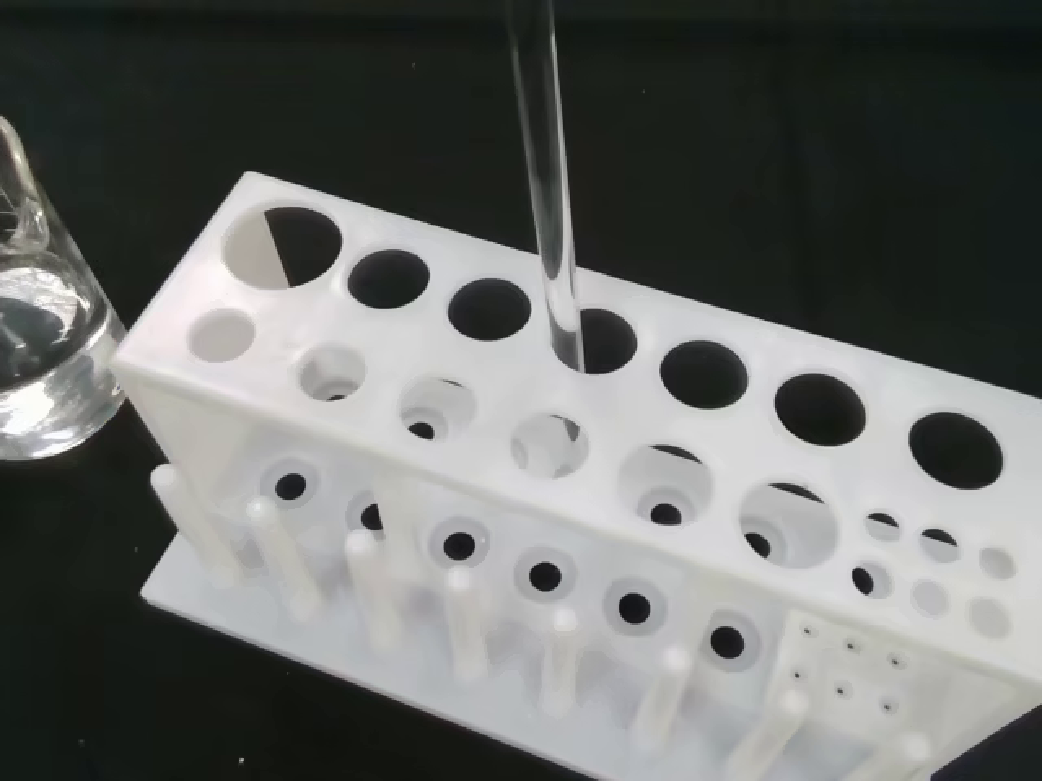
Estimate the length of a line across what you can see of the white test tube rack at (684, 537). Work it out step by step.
Actual size: about 13.2 cm
Edges: (516, 746), (648, 288)
Size in pixels = sqrt((648 - 516)^2 + (746 - 288)^2) = 477 px
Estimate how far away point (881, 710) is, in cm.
26.9
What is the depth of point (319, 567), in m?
0.305
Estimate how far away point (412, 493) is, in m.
0.249
